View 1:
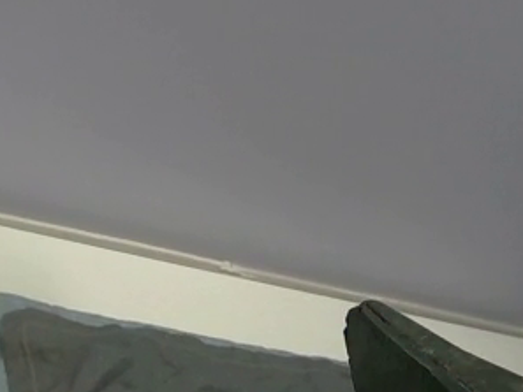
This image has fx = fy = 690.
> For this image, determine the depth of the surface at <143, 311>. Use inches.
28.1in
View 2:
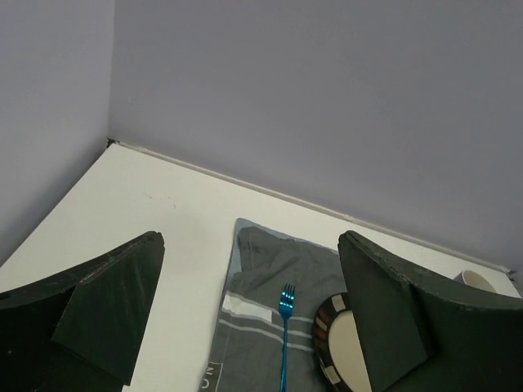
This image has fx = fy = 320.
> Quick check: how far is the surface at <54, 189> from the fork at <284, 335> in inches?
18.6in
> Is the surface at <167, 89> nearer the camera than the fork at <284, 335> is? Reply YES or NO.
NO
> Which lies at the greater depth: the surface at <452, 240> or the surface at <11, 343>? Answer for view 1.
The surface at <452, 240>
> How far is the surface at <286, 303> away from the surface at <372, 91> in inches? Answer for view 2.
17.3in
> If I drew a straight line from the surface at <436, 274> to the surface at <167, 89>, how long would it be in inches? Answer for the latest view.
26.4in
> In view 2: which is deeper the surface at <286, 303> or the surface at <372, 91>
The surface at <372, 91>
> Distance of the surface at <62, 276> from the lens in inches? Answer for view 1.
27.7in
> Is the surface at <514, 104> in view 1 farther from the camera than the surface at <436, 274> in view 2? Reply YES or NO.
YES
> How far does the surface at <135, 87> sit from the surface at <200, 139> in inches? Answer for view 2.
6.6in
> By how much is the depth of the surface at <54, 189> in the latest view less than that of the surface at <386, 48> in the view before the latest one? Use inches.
7.4in
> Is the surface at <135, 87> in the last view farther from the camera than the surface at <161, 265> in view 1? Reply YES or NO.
NO
